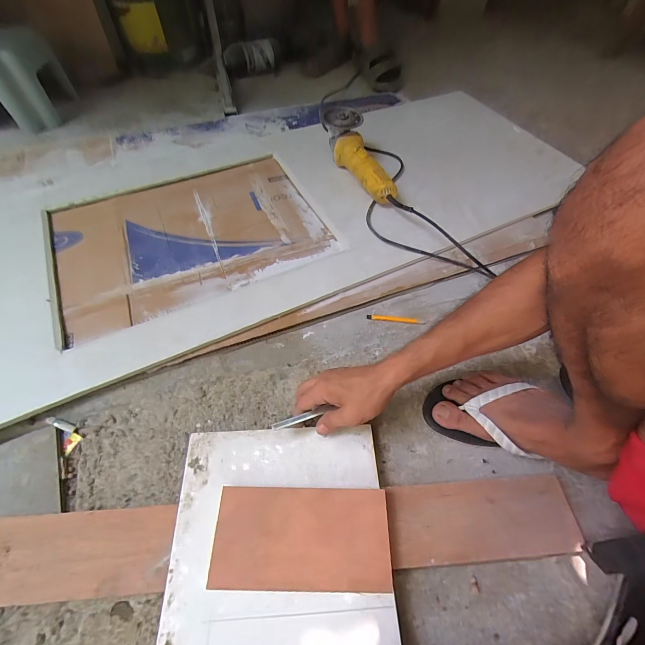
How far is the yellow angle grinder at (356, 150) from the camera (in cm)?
77.0
